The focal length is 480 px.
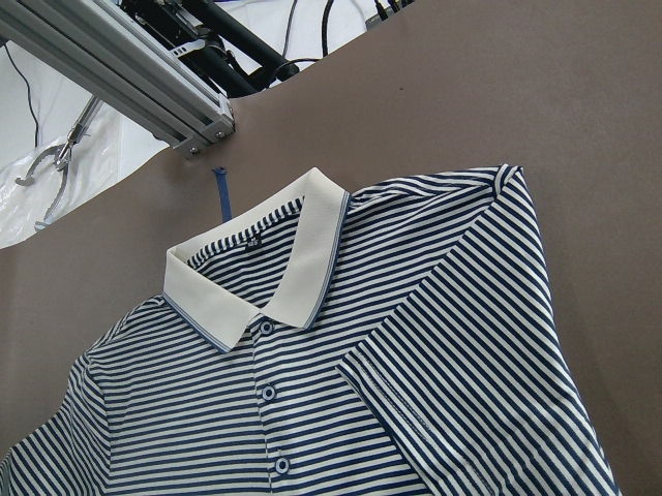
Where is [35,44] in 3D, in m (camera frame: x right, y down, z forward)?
(-0.212, -0.144, 0.339)

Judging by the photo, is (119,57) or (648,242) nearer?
(648,242)

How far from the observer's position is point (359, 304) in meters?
0.346

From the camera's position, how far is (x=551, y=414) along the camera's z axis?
0.847 feet

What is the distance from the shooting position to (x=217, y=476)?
0.354 metres

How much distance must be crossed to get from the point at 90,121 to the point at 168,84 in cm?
46.7

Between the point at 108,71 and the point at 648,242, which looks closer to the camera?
the point at 648,242

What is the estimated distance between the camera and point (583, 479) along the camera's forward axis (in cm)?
23.8

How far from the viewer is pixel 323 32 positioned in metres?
0.478

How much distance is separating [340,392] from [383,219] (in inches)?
5.06

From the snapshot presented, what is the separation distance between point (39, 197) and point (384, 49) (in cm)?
65.1

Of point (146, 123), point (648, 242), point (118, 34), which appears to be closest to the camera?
point (648, 242)

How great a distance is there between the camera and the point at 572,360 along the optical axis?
27.6 centimetres

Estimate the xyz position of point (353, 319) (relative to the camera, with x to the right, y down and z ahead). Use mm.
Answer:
(15, 53, 344)

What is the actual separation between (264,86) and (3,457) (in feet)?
1.583

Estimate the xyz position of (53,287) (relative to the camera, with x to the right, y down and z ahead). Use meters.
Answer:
(-0.306, 0.045, 0.524)

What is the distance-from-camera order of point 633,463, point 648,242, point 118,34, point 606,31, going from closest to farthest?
point 633,463, point 648,242, point 606,31, point 118,34

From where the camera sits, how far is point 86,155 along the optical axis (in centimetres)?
76.4

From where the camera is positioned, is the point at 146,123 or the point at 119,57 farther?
the point at 146,123

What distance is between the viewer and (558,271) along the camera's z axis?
0.970ft

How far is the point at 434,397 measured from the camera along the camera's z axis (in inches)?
11.76

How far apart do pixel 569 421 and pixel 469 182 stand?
0.160m

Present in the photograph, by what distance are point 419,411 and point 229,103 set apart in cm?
32.4
